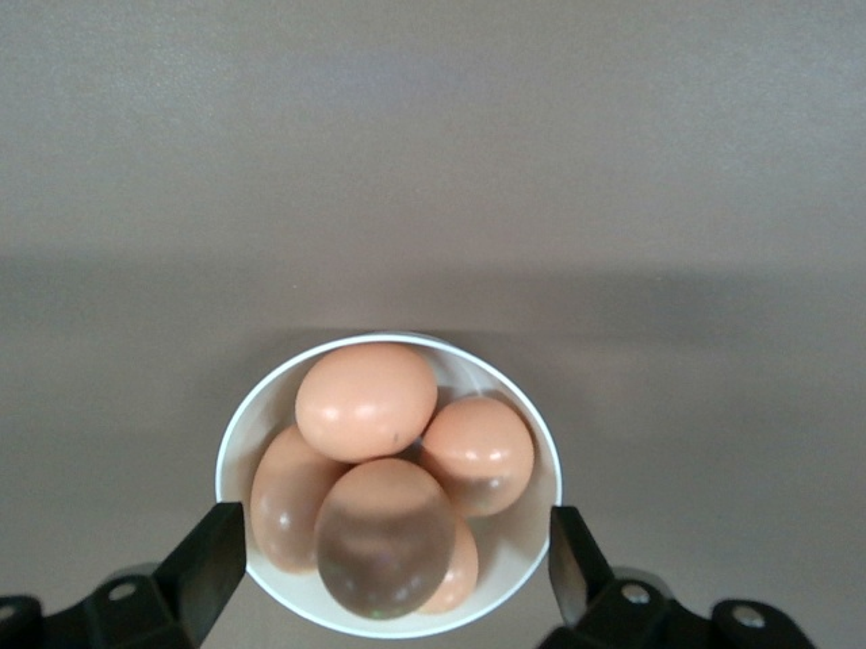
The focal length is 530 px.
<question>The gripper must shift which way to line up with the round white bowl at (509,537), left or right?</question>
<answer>right</answer>
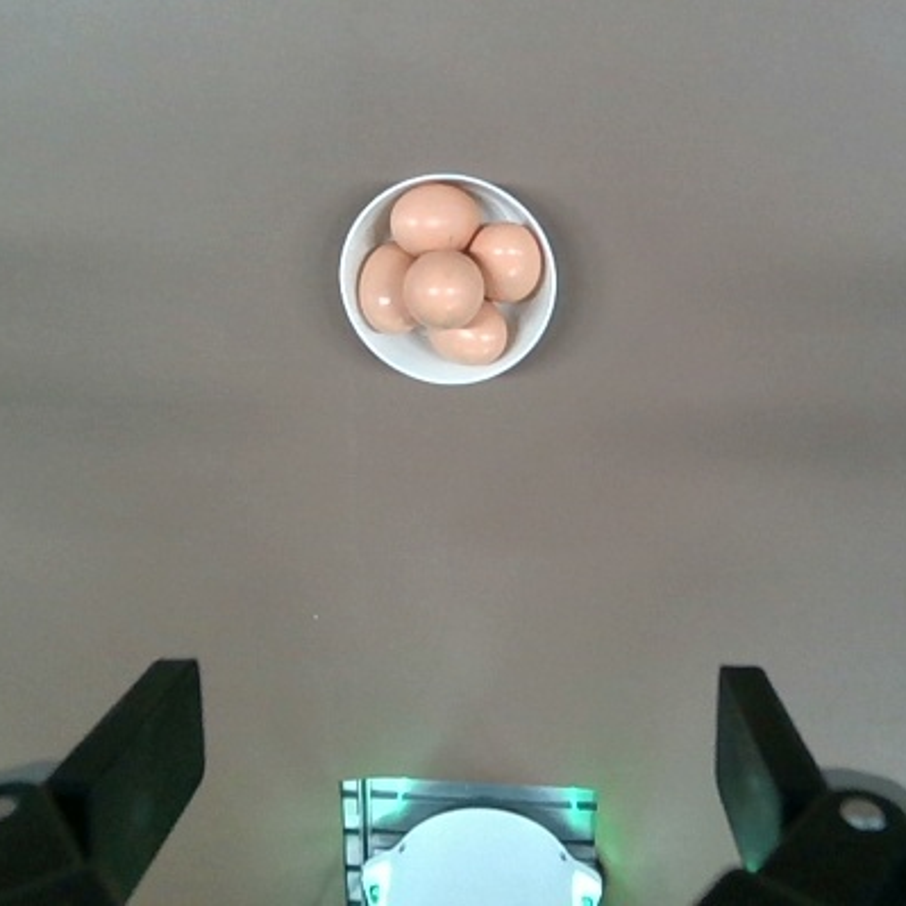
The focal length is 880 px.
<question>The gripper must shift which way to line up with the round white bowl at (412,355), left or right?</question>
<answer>left</answer>
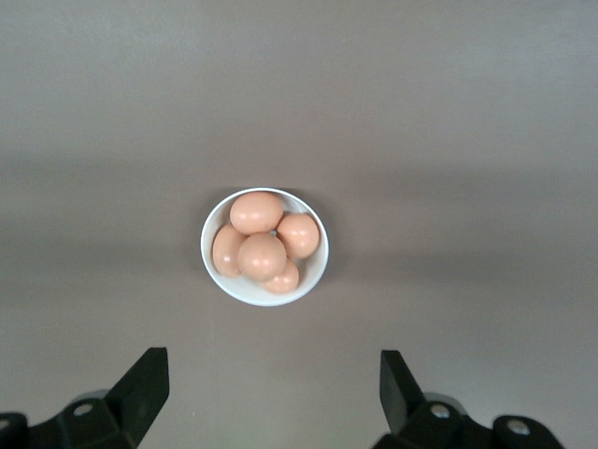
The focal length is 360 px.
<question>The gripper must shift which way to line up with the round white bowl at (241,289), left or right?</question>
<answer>left</answer>
